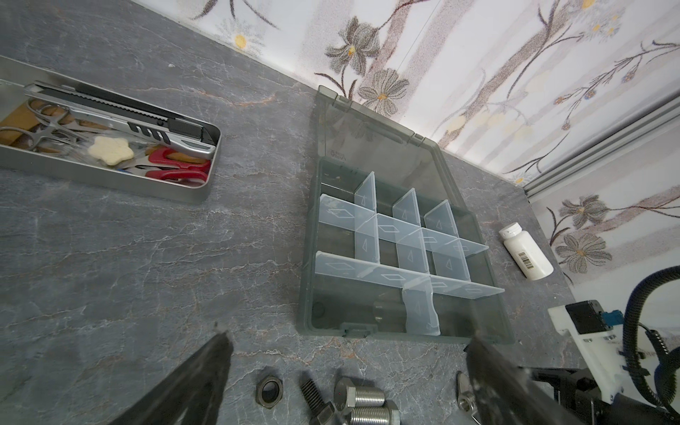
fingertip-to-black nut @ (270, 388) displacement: Left by 2.6 in / down by 5.4 in / forward by 2.3 in.
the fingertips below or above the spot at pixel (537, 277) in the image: Below.
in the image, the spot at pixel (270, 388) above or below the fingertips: Below.
